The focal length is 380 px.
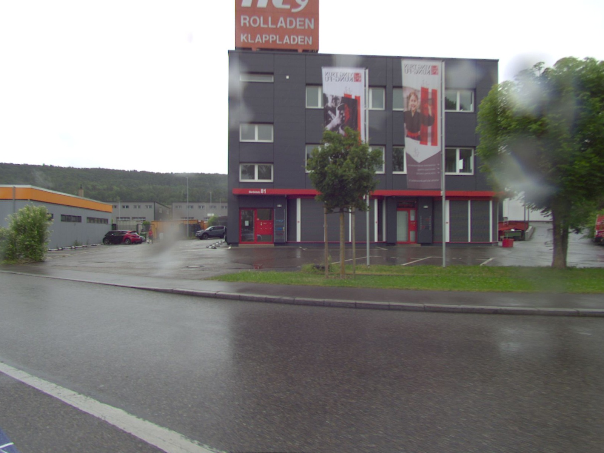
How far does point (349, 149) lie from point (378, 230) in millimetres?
15151

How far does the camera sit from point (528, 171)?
1100 cm

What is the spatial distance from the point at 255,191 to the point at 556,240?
50.1ft

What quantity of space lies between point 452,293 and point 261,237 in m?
21.1

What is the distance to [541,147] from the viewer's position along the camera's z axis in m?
10.8

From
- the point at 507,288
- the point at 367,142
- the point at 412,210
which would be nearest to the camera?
the point at 507,288

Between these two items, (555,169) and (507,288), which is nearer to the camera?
(507,288)

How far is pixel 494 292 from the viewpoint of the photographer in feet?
25.9

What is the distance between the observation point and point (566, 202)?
11585 mm

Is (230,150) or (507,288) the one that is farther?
(230,150)

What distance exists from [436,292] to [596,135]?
652 centimetres

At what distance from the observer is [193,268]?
1388 cm

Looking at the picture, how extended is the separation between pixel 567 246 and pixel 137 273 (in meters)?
13.3

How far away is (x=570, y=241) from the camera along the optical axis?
11647 millimetres

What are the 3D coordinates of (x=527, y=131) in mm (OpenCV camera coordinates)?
(6145, -2536, 10819)

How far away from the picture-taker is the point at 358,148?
9529 millimetres

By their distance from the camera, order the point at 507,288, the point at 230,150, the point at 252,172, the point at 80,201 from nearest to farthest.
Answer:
the point at 507,288
the point at 230,150
the point at 252,172
the point at 80,201

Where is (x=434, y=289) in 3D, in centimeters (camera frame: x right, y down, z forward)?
(275, 127, 811)

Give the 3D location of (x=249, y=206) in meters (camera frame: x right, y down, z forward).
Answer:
(-3.35, -1.26, 23.63)

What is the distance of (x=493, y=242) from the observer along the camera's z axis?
25321 millimetres

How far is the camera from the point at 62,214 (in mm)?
31408

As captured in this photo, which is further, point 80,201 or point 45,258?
point 80,201

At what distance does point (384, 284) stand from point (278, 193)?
587 inches
